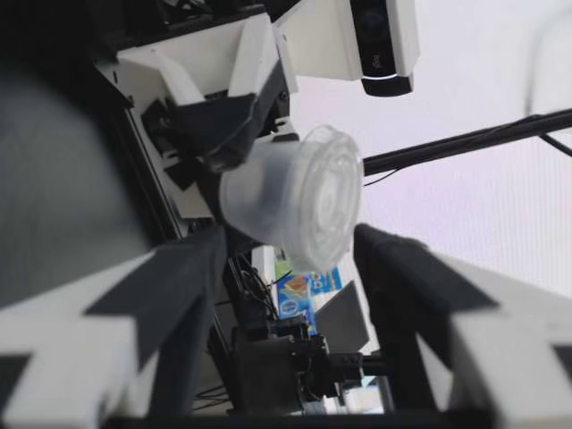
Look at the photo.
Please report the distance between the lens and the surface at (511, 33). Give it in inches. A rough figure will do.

33 inches

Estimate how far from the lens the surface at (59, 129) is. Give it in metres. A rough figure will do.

0.43 metres

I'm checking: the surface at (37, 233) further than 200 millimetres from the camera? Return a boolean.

True

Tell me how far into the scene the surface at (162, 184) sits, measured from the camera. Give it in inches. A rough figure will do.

22 inches

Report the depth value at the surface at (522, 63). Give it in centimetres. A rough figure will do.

86 centimetres

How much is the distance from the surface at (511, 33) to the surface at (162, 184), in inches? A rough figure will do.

23 inches

